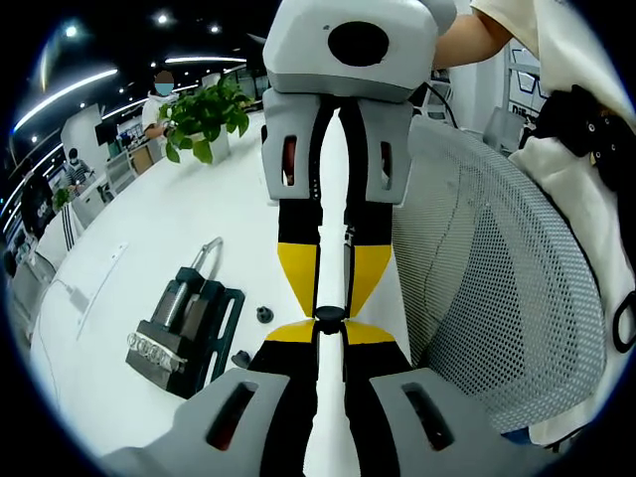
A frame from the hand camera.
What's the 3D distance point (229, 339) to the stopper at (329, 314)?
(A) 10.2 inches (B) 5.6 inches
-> (B)
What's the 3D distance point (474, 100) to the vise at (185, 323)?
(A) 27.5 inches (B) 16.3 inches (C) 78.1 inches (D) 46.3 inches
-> (C)
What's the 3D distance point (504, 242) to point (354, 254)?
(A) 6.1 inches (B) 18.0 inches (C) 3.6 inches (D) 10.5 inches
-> (A)
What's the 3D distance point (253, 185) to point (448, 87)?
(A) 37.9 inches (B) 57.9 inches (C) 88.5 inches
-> (C)
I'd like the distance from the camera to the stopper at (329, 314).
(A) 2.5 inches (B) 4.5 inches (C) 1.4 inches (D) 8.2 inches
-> (B)
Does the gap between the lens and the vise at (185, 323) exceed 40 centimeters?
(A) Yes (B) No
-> (B)
